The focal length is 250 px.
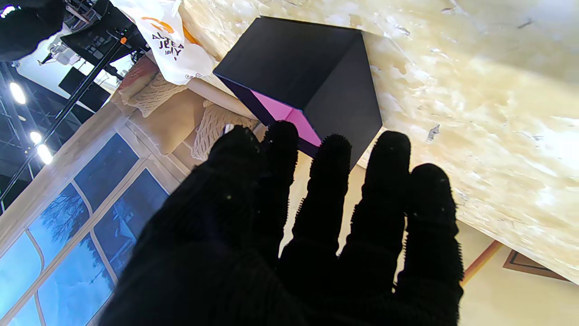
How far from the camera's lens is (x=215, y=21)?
340 mm

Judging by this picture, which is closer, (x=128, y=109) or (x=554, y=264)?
(x=554, y=264)

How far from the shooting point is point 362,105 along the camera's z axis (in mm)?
230

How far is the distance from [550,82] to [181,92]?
0.89m

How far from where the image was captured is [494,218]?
0.991 feet

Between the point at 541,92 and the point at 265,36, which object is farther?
the point at 265,36

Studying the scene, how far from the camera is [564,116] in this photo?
0.14 m

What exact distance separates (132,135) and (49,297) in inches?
20.74

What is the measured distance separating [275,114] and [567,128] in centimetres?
26.5

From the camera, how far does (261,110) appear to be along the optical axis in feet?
1.02

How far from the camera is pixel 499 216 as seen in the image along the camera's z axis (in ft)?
0.95

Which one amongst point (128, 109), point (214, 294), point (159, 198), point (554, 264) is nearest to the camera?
point (214, 294)

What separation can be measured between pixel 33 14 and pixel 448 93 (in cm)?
39.2

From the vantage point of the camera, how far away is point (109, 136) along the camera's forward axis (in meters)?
0.91

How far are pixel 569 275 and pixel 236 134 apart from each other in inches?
17.71

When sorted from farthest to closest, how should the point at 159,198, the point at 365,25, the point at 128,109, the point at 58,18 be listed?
the point at 128,109 > the point at 159,198 > the point at 58,18 > the point at 365,25

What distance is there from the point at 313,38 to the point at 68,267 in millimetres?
926

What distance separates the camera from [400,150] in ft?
0.38

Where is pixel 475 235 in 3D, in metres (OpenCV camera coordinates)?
(0.304, 0.109, 0.395)

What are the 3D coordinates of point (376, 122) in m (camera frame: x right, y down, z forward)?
(0.096, -0.048, 0.267)

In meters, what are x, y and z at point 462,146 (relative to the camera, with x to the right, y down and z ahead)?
(0.159, -0.019, 0.222)

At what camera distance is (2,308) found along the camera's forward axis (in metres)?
0.75
